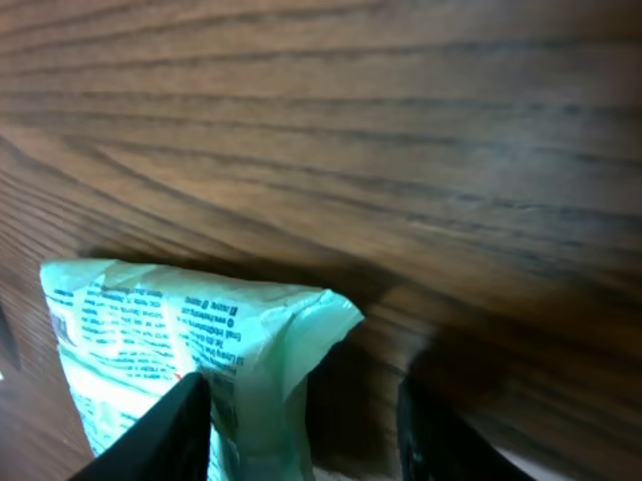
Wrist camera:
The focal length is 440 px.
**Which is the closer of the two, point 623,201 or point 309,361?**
point 623,201

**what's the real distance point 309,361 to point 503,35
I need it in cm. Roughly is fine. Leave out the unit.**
7

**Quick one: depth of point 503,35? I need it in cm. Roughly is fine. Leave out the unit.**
7

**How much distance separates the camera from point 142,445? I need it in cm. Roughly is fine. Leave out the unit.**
6

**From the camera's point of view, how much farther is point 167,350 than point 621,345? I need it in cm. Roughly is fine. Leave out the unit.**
3

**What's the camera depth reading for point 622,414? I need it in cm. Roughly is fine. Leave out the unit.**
7

